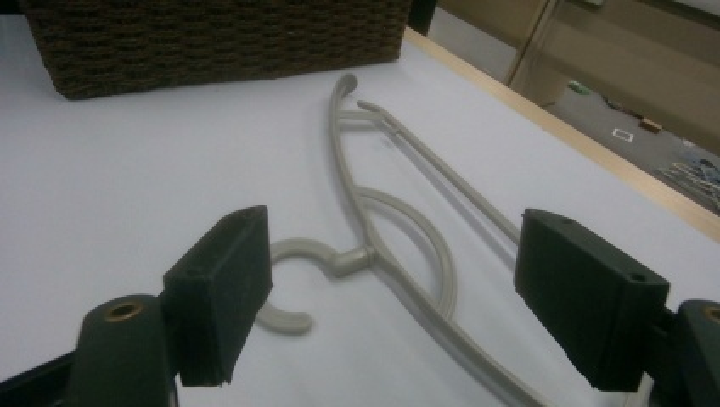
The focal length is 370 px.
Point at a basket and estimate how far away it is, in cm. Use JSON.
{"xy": [118, 46], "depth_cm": 31.5}
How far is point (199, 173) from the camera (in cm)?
28.2
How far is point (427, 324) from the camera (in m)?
0.220
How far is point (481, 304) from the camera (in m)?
0.236
